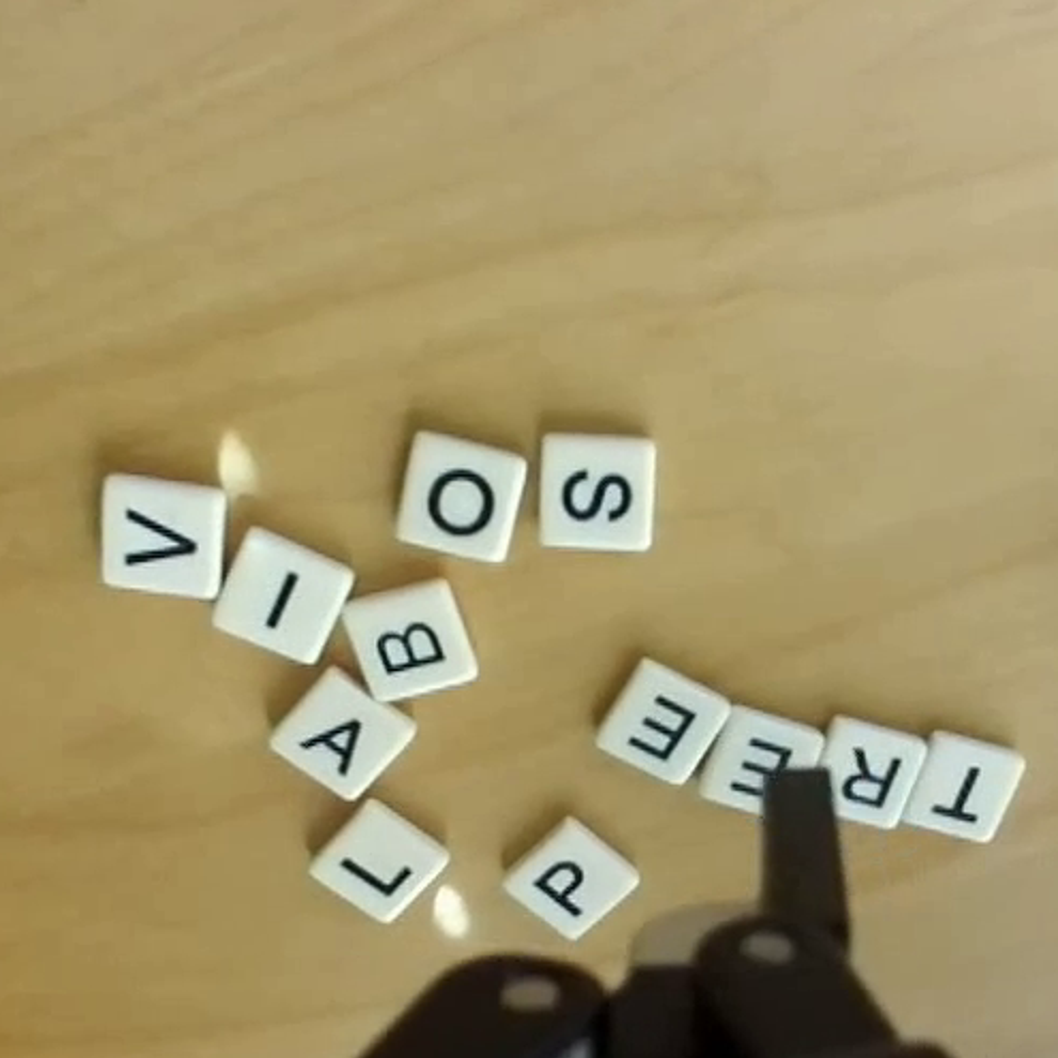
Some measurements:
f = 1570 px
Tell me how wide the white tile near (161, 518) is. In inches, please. 0.7 in.
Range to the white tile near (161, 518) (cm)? 25.4 cm.
